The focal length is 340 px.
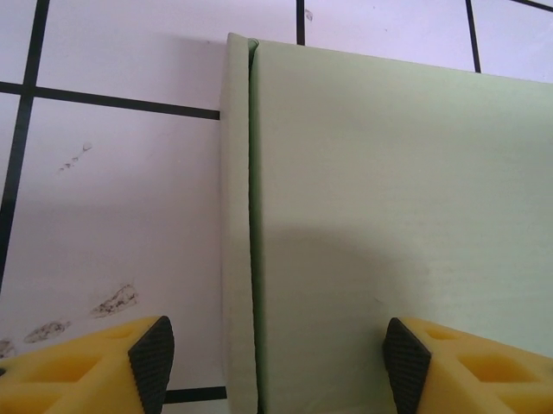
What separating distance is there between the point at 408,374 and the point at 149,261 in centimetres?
8.5

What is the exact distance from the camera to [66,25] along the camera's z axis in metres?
0.124

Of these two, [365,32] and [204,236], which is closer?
[204,236]

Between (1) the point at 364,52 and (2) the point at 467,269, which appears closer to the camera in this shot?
(2) the point at 467,269

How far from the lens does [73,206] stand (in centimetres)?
11.3

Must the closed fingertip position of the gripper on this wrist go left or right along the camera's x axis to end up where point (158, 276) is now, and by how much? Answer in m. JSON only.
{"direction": "left", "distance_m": 0.041}

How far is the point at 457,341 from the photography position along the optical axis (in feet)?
0.245

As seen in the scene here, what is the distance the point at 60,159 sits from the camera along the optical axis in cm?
11.4

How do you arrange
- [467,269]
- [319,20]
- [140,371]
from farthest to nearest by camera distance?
[319,20] > [467,269] > [140,371]

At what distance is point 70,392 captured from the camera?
5.8 cm

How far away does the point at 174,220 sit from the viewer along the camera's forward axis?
0.396ft

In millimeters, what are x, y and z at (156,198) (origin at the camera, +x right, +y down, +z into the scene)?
(-42, -4, 121)

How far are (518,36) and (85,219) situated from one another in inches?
9.47

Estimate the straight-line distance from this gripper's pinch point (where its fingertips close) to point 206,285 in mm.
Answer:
37

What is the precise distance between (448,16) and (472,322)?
16.2 cm

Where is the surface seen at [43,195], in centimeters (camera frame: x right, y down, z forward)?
(-7.6, -0.4, 11.1)

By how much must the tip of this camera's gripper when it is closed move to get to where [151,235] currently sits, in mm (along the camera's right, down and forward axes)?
(-44, -25, 24)

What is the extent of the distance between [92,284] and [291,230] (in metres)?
0.068

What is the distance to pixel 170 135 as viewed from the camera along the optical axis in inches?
4.98

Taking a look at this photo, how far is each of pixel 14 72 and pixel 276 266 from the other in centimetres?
11.2

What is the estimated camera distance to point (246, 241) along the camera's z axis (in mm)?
88

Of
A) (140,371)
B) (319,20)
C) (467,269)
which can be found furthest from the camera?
(319,20)

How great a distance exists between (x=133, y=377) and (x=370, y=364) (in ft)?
0.192

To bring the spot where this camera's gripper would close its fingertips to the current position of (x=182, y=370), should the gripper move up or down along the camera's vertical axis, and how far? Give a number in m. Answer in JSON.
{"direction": "down", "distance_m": 0.019}

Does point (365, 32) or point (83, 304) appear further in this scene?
point (365, 32)

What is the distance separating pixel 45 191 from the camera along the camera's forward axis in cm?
11.1

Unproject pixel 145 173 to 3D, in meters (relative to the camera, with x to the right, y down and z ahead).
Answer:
(-0.046, -0.013, 0.121)
